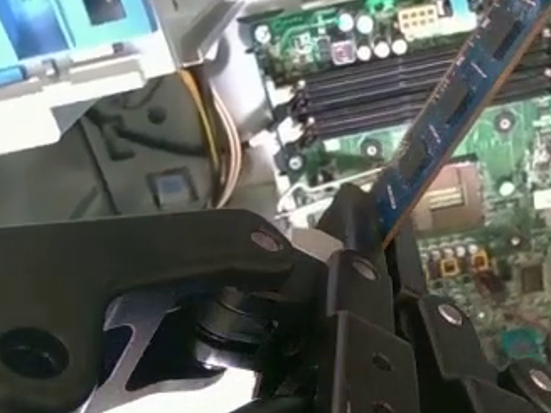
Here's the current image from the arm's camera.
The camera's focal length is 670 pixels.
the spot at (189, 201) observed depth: 40.3 cm
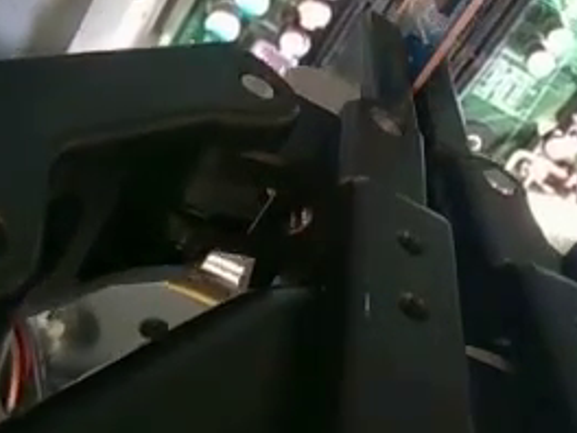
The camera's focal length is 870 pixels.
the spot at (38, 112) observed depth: 8.7 cm
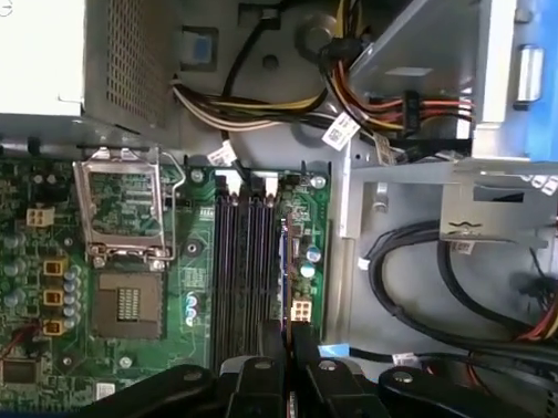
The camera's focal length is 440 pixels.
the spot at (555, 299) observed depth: 22.7 cm
